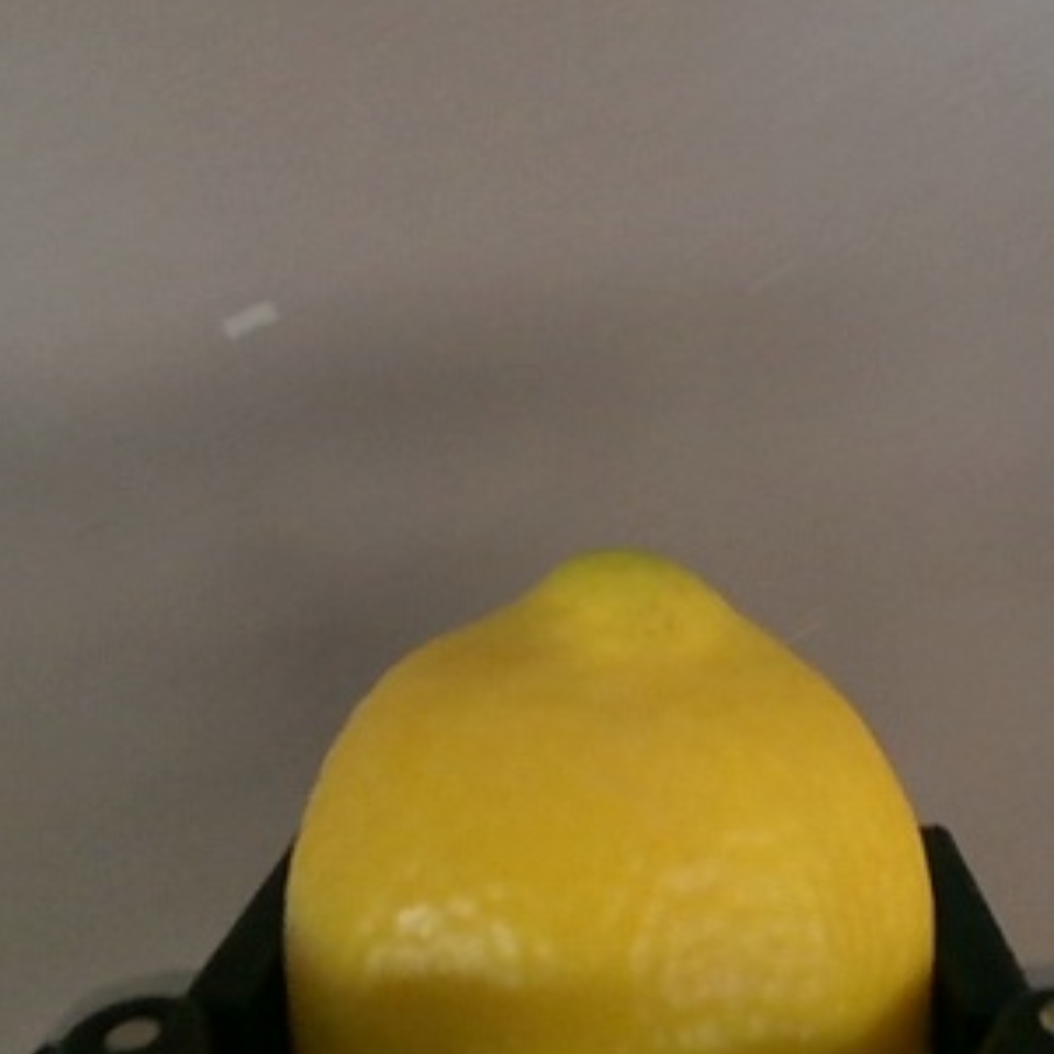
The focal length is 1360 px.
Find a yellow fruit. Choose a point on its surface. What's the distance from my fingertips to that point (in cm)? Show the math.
Where the fingertips would meet: pixel (626, 880), depth ≈ 16.4 cm
Yellow fruit: pixel (611, 898), depth ≈ 10.8 cm
Ahead = object depth - fingertip depth = 10.8 - 16.4 = -5.6 cm
Right of the fingertips ≈ 0.2 cm
Down from the fingertips ≈ -1.9 cm
Straight-line distance = sqrt(ahead^2 + right^2 + down^2) = sqrt((-5.6)^2 + 0.2^2 + (-1.9)^2) = 5.9 cm
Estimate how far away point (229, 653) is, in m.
0.315
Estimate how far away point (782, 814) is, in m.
0.117
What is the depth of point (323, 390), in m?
0.304
